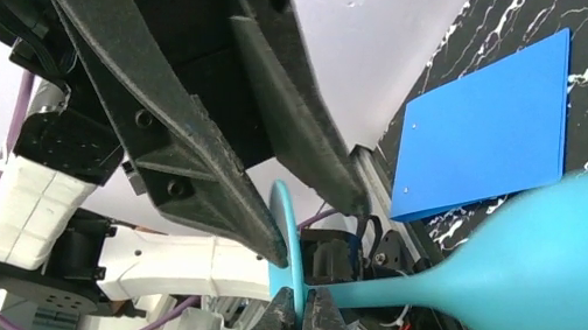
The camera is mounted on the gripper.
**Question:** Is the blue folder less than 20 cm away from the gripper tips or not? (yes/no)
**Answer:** No

